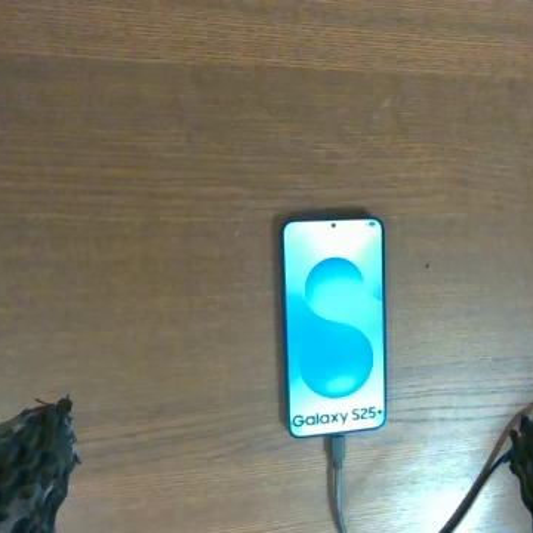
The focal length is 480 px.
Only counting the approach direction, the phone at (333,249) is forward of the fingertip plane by 24.1 centimeters.
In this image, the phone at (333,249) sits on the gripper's right.
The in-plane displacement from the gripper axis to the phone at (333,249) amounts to 2.2 centimeters to the right and 6.6 centimeters down.
